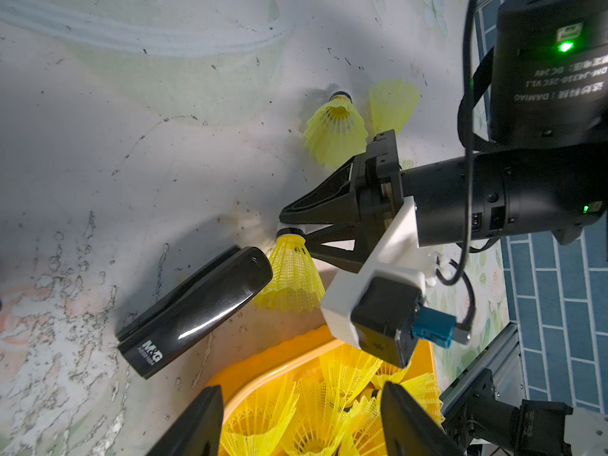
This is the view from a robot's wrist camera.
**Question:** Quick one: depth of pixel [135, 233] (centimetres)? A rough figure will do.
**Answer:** 17 centimeters

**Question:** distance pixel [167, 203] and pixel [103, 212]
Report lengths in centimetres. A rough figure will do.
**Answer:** 4 centimeters

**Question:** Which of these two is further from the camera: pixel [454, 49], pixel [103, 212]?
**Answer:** pixel [454, 49]

